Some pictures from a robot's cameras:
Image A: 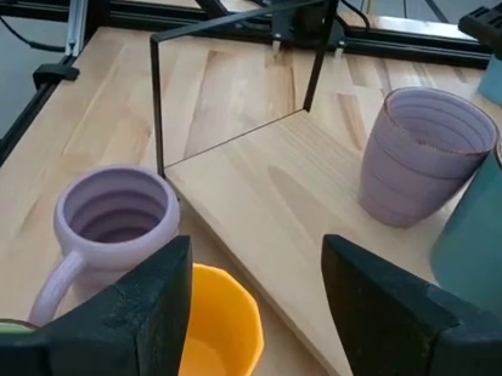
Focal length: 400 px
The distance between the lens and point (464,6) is 3329mm.
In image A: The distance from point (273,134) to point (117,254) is 249mm.
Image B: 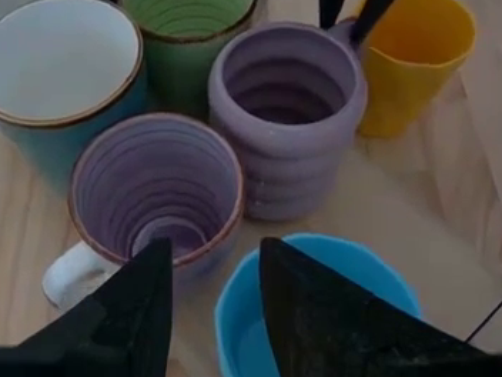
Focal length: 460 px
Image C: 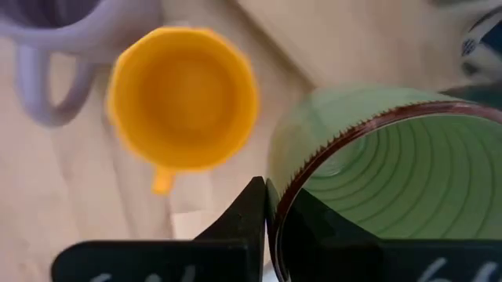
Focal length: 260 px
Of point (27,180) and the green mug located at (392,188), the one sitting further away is point (27,180).
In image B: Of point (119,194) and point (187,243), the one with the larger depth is point (187,243).
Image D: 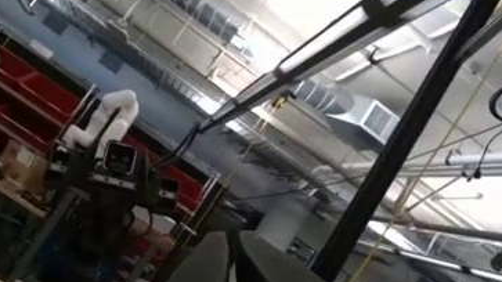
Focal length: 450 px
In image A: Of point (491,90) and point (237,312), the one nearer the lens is point (237,312).
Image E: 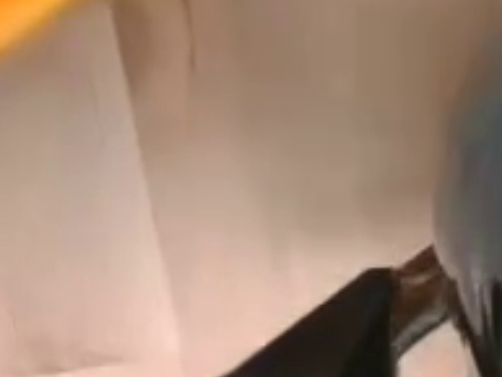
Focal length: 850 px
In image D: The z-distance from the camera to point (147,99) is 4851mm.
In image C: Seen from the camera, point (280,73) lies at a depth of 254mm.
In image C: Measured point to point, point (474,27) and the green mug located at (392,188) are 219mm apart.
